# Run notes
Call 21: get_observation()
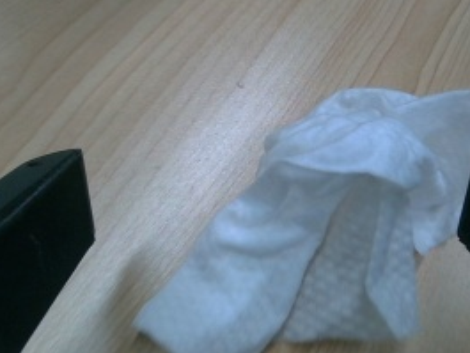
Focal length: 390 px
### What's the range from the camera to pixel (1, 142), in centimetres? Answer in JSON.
{"result_cm": 14.1}

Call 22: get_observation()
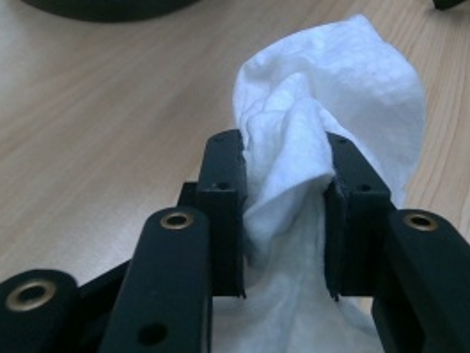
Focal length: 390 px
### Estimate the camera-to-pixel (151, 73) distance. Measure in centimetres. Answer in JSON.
{"result_cm": 23.5}

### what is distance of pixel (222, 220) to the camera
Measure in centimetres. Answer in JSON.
{"result_cm": 8.3}

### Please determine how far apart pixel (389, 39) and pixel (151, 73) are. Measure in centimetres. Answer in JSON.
{"result_cm": 17.0}

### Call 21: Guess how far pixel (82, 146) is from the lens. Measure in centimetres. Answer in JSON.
{"result_cm": 14.3}

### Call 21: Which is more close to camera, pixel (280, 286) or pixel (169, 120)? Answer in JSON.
{"result": "pixel (280, 286)"}

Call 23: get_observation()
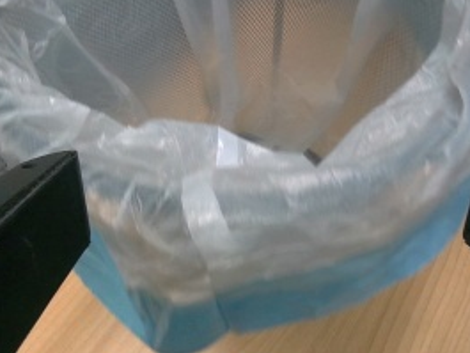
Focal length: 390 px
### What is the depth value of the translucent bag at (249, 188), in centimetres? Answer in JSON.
{"result_cm": 11.0}

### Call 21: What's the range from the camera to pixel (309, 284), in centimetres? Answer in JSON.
{"result_cm": 10.5}

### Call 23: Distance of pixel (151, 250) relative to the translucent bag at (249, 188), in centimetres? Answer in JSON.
{"result_cm": 3.3}

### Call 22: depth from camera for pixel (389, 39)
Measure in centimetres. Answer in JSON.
{"result_cm": 27.1}

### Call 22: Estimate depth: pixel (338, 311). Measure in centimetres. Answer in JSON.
{"result_cm": 9.8}

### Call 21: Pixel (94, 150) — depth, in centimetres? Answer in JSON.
{"result_cm": 14.2}

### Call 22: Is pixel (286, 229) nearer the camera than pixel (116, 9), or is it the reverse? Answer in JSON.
{"result": "pixel (286, 229)"}

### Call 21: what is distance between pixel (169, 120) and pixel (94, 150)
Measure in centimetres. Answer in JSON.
{"result_cm": 2.9}

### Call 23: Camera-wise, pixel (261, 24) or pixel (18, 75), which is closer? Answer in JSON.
{"result": "pixel (18, 75)"}

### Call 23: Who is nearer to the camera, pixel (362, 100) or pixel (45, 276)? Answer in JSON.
{"result": "pixel (45, 276)"}

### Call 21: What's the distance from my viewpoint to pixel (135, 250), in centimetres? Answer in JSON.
{"result_cm": 12.7}

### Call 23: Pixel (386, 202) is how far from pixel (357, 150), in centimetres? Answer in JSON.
{"result_cm": 2.0}

